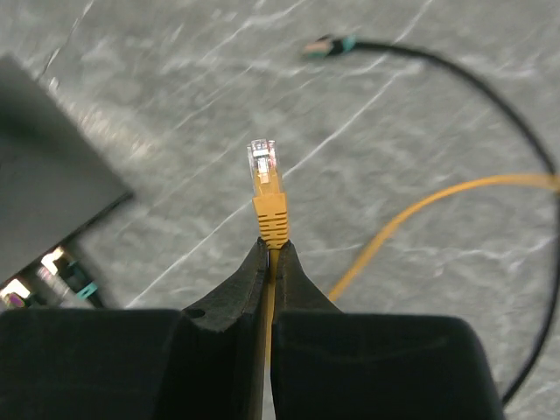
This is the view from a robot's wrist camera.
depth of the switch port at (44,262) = 215 millimeters
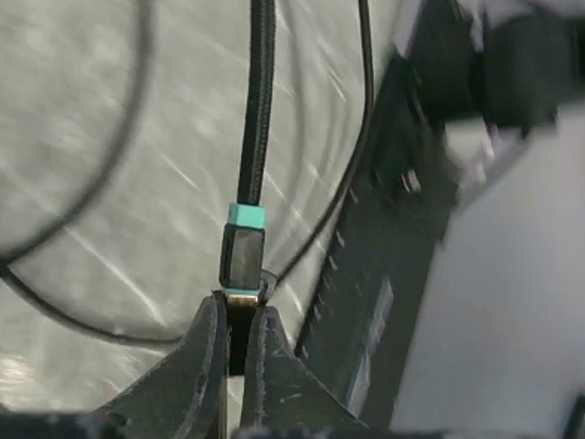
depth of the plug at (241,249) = 142 millimeters
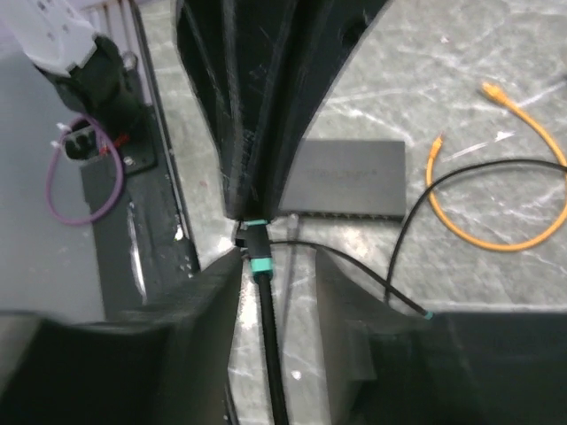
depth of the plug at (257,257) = 128 millimeters
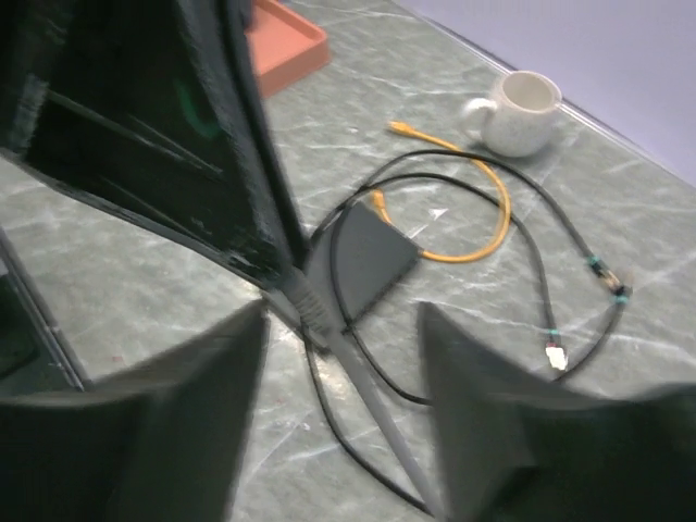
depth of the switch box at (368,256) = 475 millimeters
